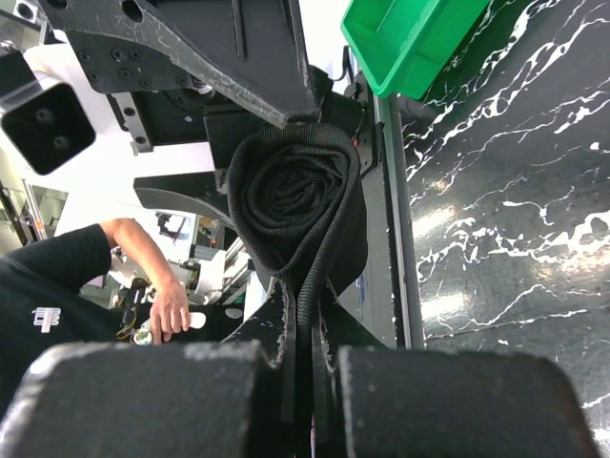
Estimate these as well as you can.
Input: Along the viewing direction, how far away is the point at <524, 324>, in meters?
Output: 0.290
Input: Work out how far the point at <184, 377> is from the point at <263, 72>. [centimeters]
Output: 11.6
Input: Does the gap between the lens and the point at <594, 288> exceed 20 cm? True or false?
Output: True.
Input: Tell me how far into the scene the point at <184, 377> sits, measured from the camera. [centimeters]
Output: 3.3
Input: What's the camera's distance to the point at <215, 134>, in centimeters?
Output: 21.9
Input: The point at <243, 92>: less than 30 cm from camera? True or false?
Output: True.
